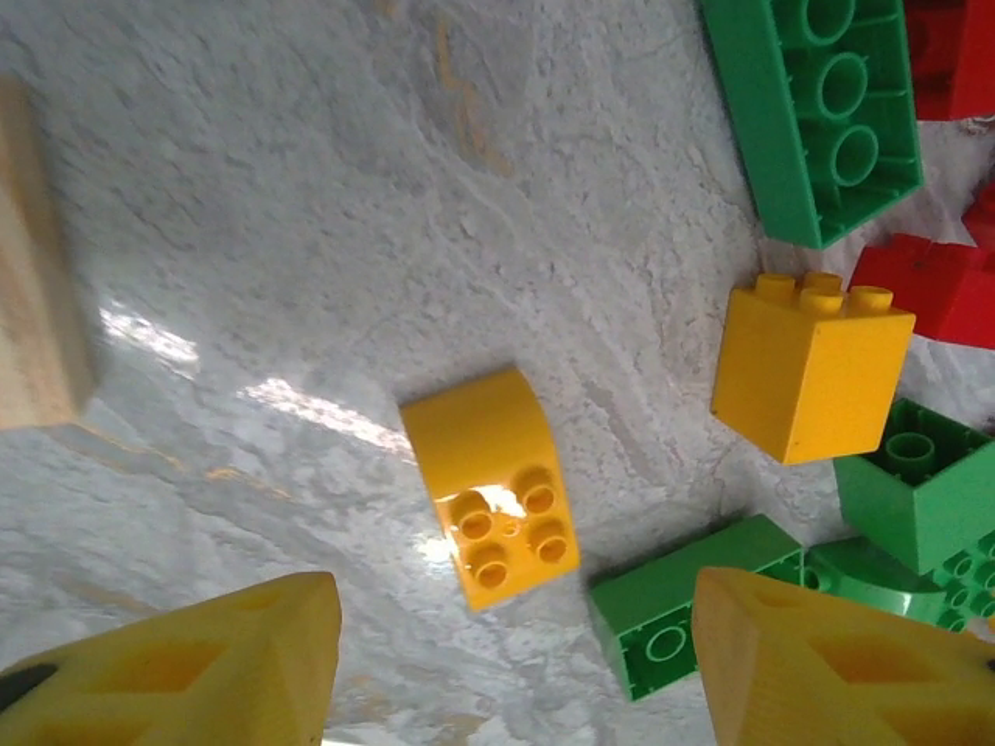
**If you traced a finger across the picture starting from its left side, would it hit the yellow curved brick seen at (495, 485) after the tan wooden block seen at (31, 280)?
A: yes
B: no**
A

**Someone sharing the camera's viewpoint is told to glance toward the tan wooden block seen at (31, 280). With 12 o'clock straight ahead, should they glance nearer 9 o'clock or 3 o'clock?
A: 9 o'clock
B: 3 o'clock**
A

